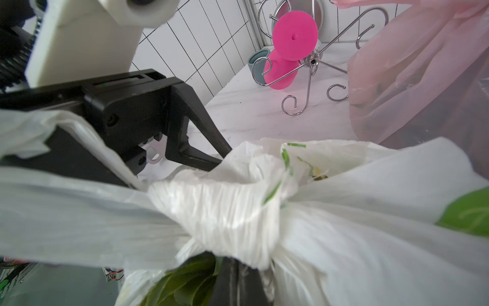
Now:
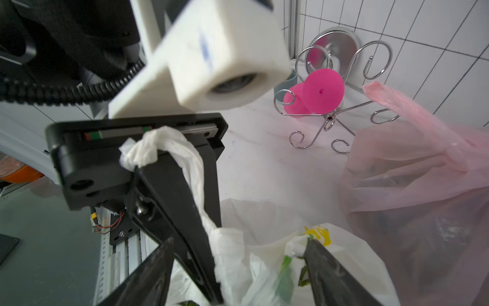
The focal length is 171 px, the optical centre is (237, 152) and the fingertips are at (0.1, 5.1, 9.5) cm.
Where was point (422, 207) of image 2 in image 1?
[456, 82]
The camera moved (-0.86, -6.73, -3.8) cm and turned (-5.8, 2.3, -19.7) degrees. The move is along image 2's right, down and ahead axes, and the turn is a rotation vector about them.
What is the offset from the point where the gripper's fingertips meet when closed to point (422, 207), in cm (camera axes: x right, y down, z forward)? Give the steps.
In image 1: (456, 82)
Lens distortion: small, but non-square pixels can throw off triangulation
Estimated depth: about 20.9 cm
Right of the camera: about 22.6 cm
Down from the camera: about 6.2 cm
Offset = (right, down, depth) - fingertips = (22.6, 6.2, 20.9) - (0.1, 5.1, 9.5) = (22.5, 1.1, 11.4) cm
Between the fingers? no
